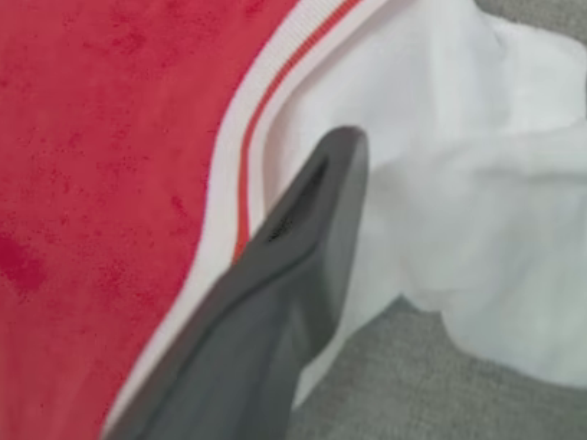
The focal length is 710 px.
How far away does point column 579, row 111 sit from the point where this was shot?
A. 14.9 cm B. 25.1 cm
A

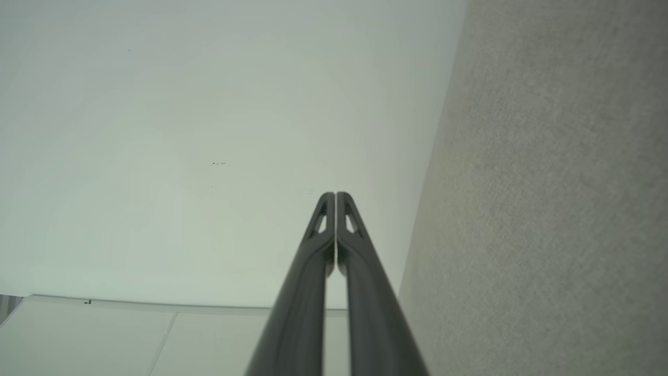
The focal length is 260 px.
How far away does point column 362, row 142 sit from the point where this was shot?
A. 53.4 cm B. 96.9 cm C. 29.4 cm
A

